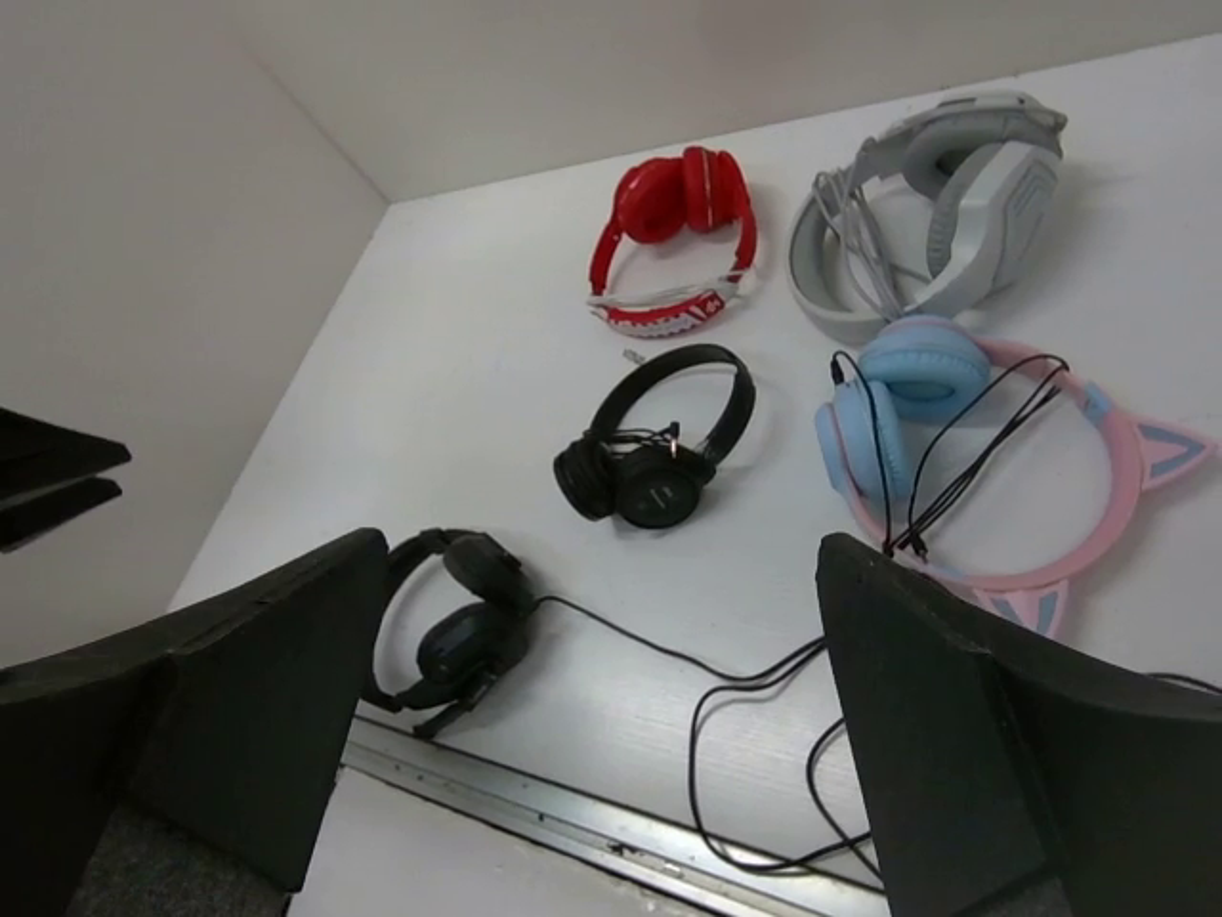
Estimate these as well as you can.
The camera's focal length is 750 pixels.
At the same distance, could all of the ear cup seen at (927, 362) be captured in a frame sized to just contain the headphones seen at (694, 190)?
yes

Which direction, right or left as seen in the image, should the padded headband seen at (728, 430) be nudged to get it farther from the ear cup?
left

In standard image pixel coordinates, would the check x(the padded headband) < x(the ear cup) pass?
yes

